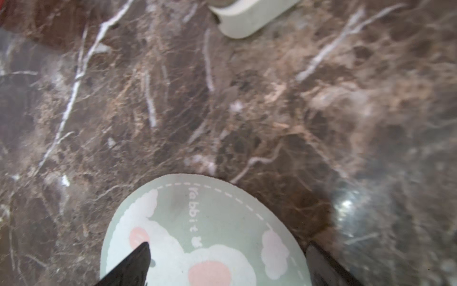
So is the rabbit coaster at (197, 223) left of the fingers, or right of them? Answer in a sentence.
In the photo, the rabbit coaster at (197, 223) is found to the left of the gripper.
